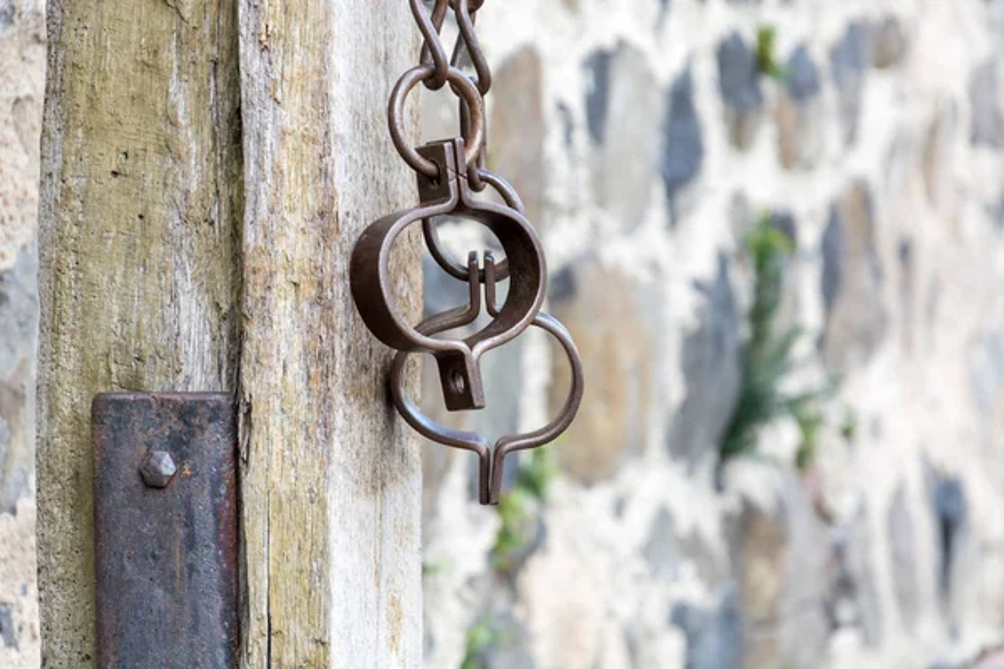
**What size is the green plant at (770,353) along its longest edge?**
0.35 m

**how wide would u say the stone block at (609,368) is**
0.12 m

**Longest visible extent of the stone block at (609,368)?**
0.26 m

